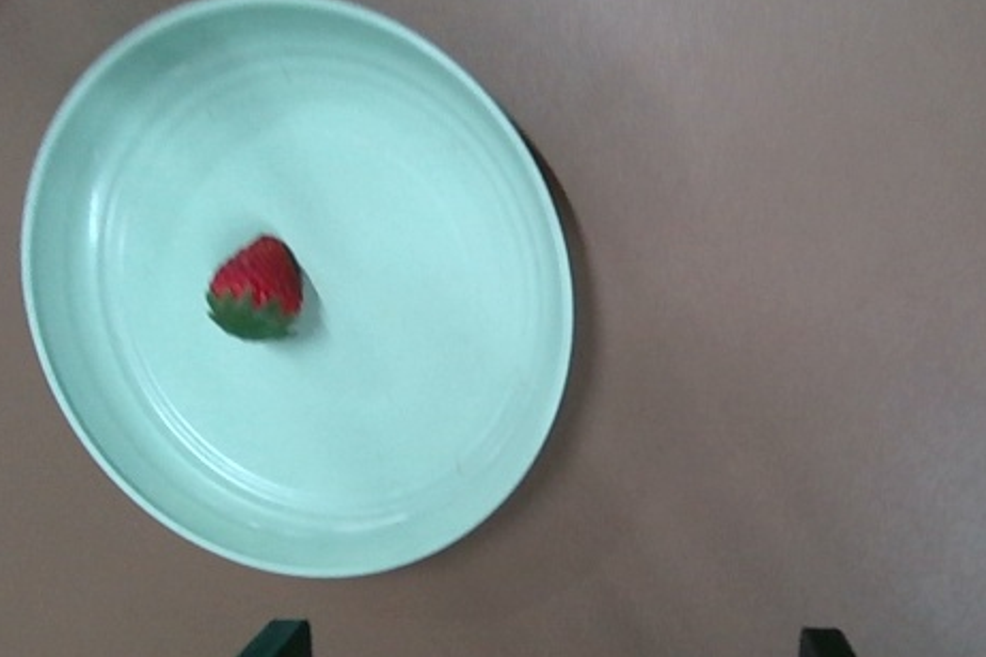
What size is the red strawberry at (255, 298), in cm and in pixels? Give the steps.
True size ≈ 3.4 cm
Opposite edges: (255, 242), (255, 338)
Size in the image = 338 − 242 = 96 px
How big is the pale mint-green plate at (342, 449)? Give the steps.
True size ≈ 20.0 cm
Opposite edges: (86, 73), (507, 494)
Size in the image = √((507 − 86)² + (494 − 73)²) = 595 px
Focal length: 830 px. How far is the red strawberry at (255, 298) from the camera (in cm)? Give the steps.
Depth = focal length × true size ÷ size in the image = 830 × 3.4 ÷ 96 = 29.4 cm
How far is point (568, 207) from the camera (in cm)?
28.8
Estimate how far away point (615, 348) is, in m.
0.295
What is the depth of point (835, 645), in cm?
14.0
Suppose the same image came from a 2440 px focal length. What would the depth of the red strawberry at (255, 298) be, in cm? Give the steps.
Depth = focal length × true size ÷ size in the image = 2440 × 3.4 ÷ 96 = 86.4 cm
